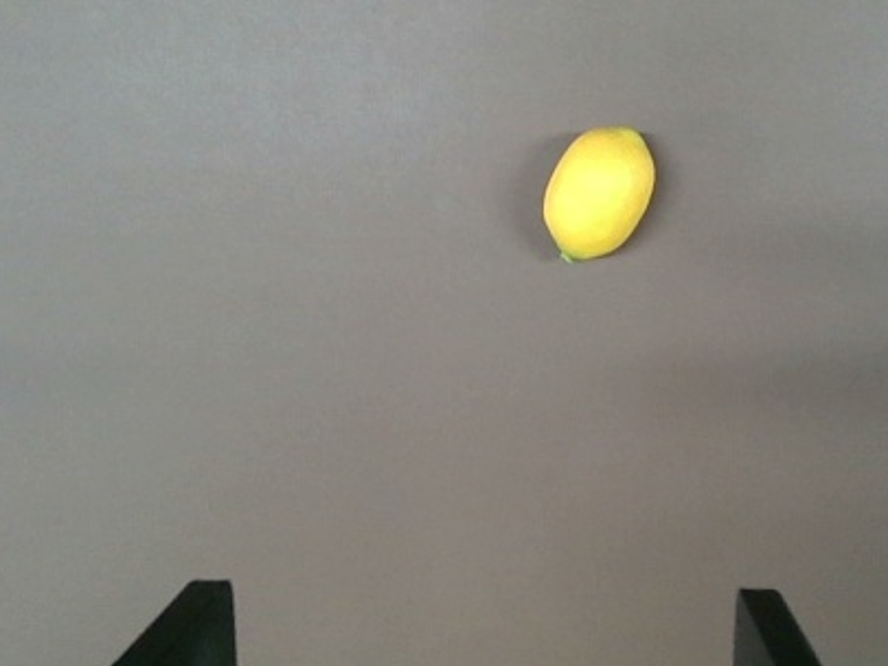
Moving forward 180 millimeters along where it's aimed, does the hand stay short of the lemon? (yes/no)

yes

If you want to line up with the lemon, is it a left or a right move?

right

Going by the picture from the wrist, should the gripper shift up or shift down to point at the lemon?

up

